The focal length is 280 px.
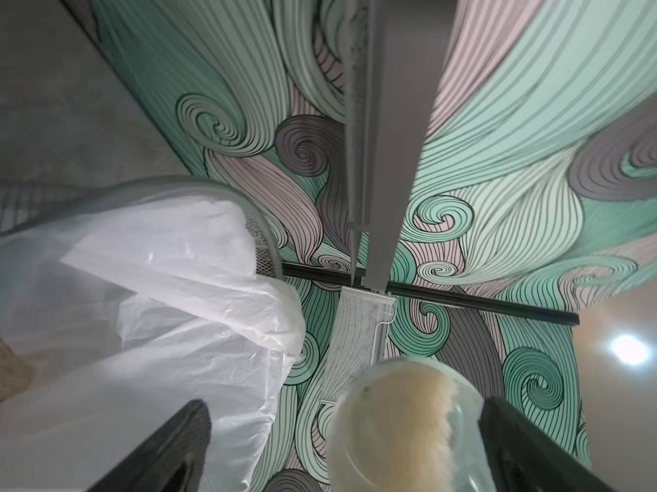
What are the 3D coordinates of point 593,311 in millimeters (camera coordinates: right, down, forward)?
(701, 162, 680)

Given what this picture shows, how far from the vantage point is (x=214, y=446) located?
246mm

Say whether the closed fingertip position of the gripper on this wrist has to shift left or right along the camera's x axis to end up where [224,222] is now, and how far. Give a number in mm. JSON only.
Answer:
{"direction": "left", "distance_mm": 75}

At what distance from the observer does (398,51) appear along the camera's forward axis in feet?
0.492

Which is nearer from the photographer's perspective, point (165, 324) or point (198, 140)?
point (165, 324)

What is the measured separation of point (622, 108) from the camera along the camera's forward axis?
288 millimetres

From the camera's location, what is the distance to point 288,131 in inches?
17.09

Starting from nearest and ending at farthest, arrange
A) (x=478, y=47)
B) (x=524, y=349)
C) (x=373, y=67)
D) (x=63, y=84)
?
(x=373, y=67)
(x=478, y=47)
(x=63, y=84)
(x=524, y=349)

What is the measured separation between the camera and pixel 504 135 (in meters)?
0.350

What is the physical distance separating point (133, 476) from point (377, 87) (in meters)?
0.193

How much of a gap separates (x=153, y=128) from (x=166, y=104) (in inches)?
1.64

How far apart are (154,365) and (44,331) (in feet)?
0.382

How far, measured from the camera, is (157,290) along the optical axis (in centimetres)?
23.0

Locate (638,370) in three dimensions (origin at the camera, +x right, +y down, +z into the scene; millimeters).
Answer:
(685, 256, 560)

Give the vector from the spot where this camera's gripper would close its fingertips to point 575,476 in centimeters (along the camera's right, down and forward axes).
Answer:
(5.0, -0.3, -3.6)

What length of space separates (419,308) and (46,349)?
0.758m

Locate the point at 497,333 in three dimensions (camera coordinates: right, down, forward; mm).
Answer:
(484, 235, 756)

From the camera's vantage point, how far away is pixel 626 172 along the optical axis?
35.1cm

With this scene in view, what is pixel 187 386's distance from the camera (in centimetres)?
26.1

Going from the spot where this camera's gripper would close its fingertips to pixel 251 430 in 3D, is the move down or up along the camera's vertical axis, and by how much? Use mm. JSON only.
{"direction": "down", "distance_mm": 107}

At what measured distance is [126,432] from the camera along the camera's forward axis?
0.248m

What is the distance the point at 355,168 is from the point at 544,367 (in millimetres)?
826

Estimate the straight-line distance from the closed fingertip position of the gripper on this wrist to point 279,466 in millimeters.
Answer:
732

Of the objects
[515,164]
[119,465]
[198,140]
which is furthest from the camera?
[198,140]

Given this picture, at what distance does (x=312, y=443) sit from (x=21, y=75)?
77.1 cm

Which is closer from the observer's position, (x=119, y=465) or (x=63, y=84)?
(x=119, y=465)

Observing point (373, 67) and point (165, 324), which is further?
point (165, 324)
